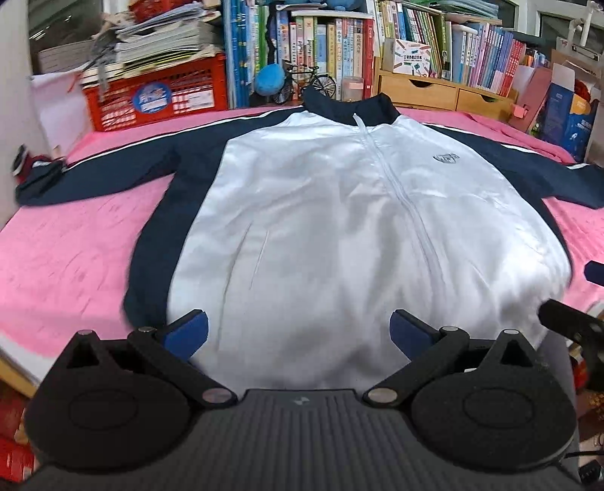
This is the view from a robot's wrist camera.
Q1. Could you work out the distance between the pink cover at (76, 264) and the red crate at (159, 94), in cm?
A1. 50.2

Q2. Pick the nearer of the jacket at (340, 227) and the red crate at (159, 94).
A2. jacket

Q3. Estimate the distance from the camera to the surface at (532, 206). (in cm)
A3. 25.9

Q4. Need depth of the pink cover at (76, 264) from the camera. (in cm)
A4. 20.4

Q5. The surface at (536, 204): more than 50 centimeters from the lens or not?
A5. no

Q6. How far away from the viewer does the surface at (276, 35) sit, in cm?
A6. 52.0

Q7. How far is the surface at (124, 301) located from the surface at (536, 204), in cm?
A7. 44.2

